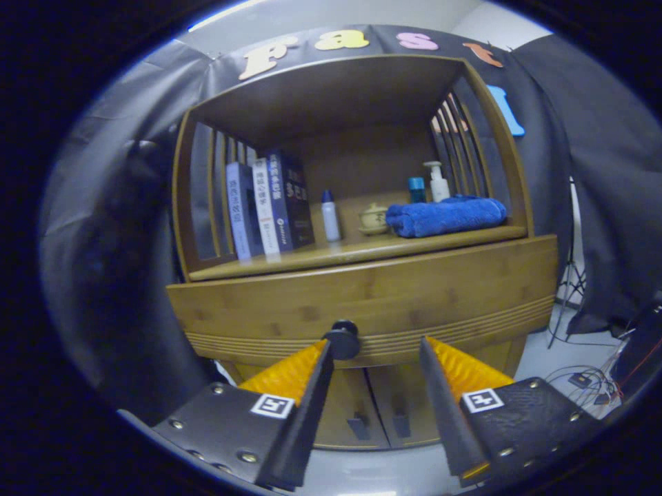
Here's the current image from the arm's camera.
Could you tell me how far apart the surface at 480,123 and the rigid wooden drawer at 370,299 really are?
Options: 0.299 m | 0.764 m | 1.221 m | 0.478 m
0.764 m

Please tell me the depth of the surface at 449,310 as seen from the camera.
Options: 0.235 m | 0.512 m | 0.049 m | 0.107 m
0.235 m

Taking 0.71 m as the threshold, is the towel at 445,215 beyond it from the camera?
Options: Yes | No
No

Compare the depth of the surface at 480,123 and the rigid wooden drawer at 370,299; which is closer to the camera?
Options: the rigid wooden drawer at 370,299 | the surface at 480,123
the rigid wooden drawer at 370,299

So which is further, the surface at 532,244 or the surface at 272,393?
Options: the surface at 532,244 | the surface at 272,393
the surface at 532,244

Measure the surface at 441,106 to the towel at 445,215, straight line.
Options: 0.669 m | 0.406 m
0.406 m

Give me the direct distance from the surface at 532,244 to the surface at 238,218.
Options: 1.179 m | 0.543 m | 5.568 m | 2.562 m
0.543 m

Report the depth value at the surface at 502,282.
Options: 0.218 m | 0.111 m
0.218 m

